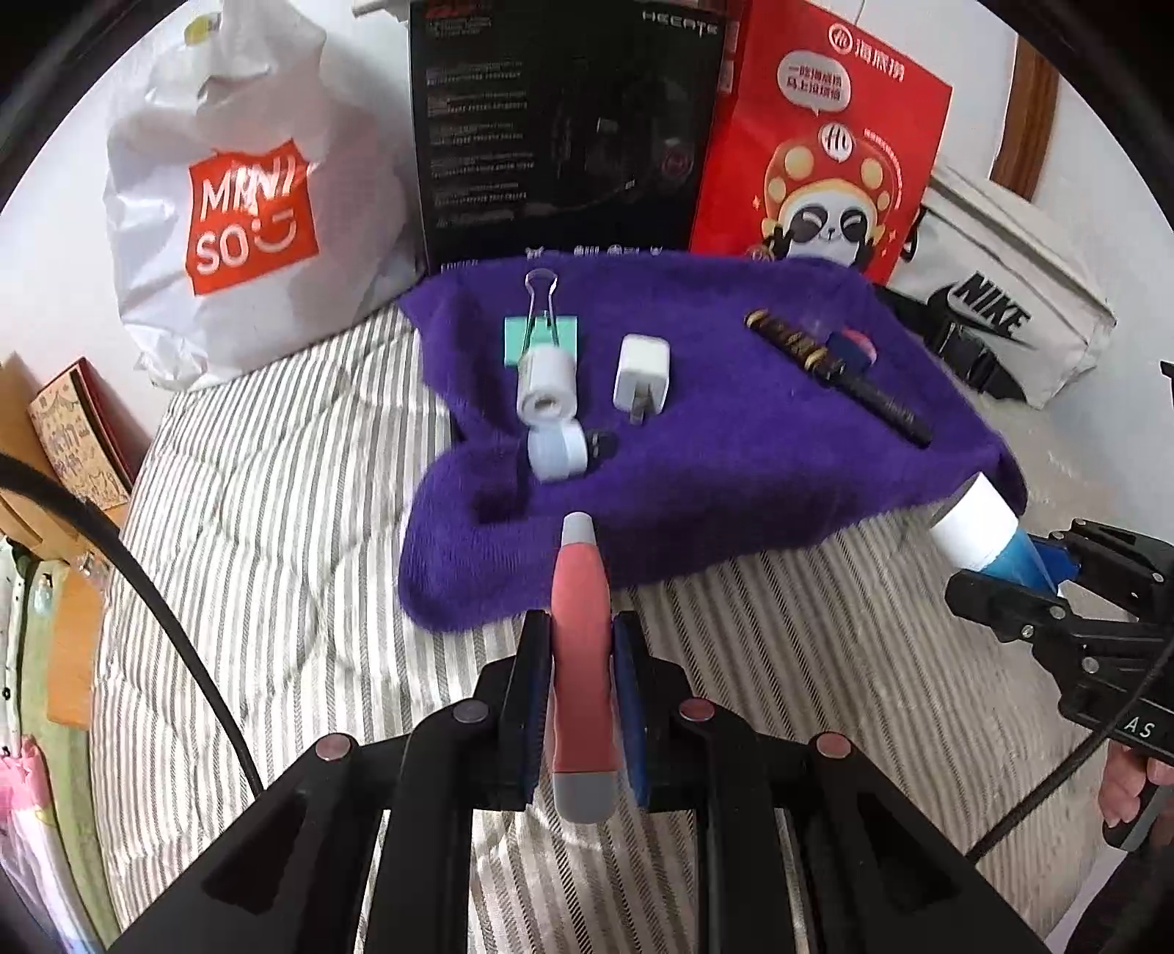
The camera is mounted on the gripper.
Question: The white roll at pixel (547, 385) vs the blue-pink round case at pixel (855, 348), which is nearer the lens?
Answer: The white roll

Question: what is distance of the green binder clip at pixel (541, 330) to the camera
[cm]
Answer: 23.9 cm

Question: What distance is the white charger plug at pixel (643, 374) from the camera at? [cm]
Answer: 21.0 cm

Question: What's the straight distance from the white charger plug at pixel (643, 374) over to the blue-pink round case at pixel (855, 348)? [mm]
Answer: 177 mm

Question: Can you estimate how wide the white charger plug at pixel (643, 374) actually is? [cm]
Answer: 2.7 cm

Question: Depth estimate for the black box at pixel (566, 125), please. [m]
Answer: 0.218 m

